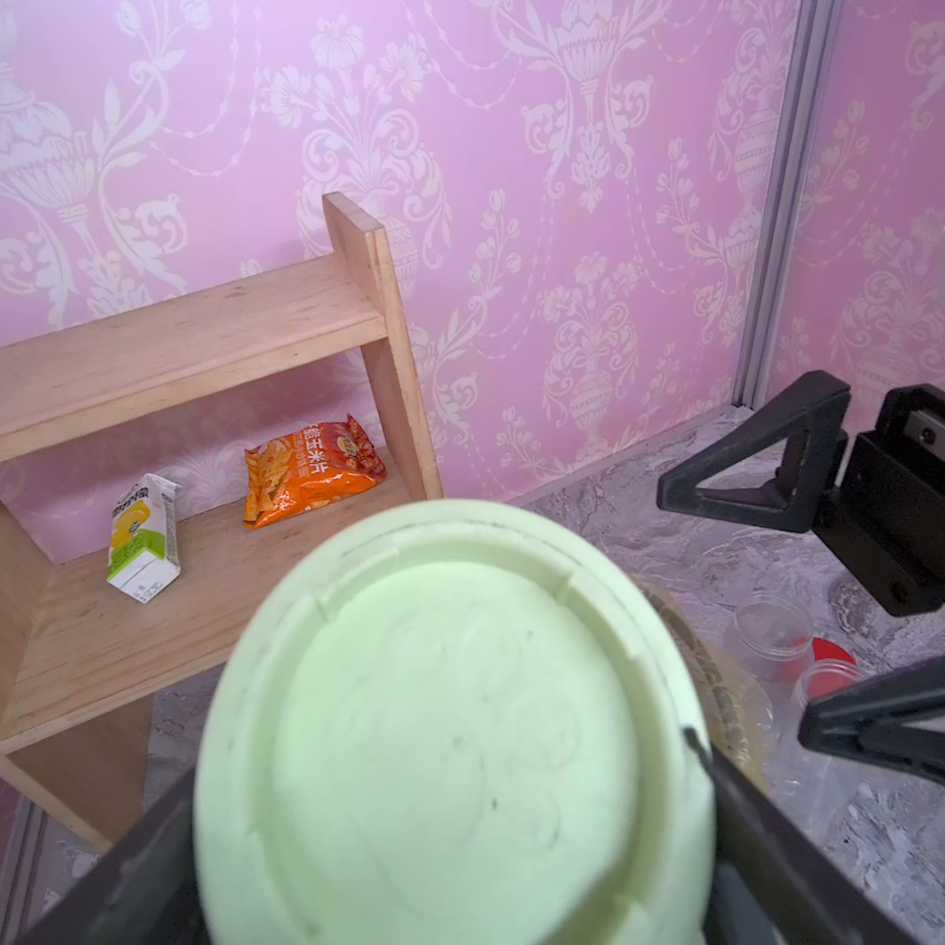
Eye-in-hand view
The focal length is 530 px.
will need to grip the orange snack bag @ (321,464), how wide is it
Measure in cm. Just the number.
8.4
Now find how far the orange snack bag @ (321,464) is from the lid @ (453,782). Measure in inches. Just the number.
19.3
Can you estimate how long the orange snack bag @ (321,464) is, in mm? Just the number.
135
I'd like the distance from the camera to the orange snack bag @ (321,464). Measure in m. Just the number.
0.545
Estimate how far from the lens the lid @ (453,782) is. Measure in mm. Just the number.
78
